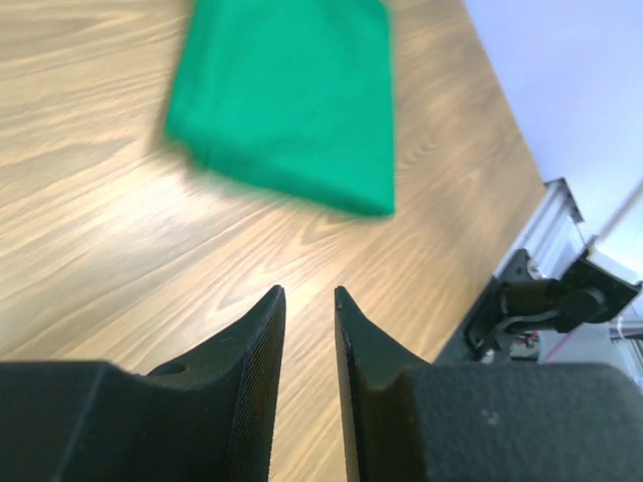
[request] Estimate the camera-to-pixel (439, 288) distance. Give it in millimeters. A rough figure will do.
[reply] 441
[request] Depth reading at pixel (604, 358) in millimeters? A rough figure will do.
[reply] 667
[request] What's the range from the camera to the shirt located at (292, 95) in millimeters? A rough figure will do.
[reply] 354
